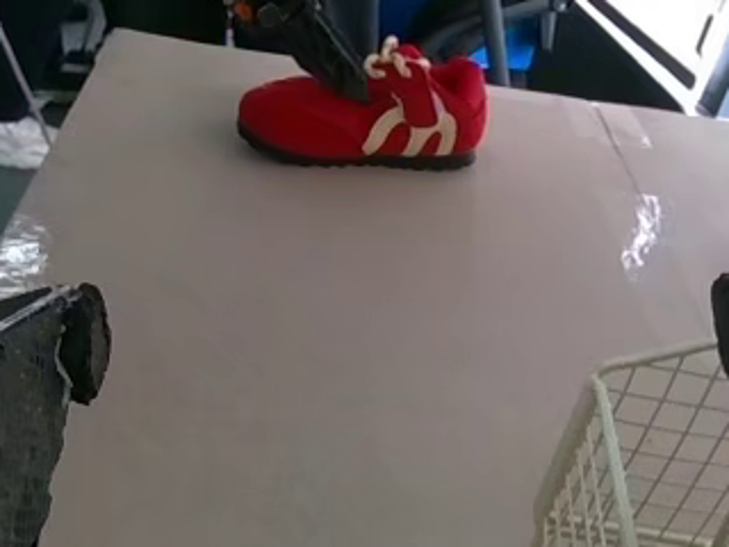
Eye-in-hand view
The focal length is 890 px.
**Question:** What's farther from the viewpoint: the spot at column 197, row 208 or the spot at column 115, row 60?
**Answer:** The spot at column 115, row 60.

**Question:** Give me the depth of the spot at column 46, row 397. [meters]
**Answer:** 0.091 m.

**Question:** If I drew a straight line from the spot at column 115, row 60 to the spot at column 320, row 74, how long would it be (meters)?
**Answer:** 0.201 m.

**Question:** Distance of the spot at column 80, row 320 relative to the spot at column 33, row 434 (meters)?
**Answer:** 0.017 m.

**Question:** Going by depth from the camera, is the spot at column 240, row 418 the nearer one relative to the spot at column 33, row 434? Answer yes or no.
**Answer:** No.

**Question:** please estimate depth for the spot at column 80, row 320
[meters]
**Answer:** 0.100 m.

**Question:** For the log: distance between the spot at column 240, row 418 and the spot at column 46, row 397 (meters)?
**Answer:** 0.323 m.

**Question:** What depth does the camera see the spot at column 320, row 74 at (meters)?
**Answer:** 0.572 m.

